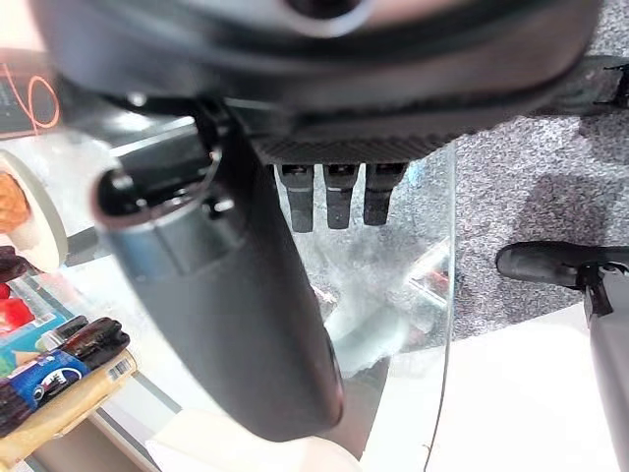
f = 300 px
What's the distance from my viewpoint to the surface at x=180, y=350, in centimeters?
Approximately 7.3 centimeters.

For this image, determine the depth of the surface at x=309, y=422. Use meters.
Close to 0.096 meters.

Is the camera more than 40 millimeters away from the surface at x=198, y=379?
Yes.

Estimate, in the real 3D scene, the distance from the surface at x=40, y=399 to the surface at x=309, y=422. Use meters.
That's roughly 0.486 meters.

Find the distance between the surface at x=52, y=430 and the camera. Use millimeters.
Estimated at 420 millimeters.

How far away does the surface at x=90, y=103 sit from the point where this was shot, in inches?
Looks like 2.0 inches.

